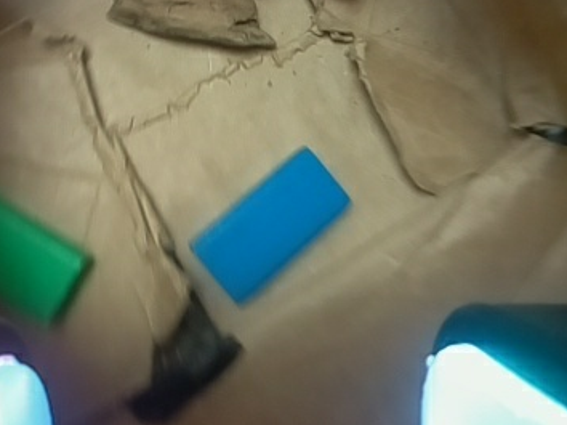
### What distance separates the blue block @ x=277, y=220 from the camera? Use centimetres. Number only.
21.1

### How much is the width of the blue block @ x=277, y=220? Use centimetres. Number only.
3.1

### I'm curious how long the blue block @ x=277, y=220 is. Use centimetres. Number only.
6.2

